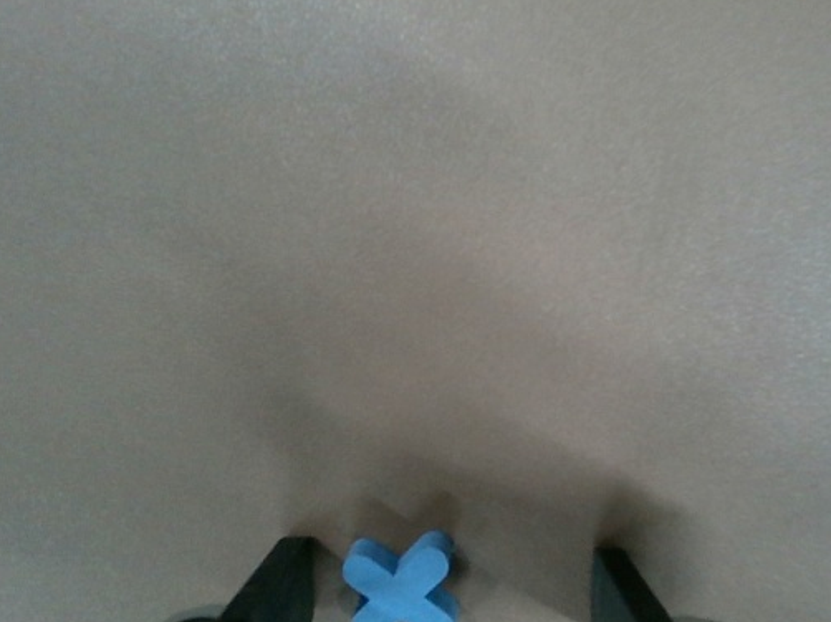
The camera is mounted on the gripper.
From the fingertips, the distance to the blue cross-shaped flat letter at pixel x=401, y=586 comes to 0.03 m.
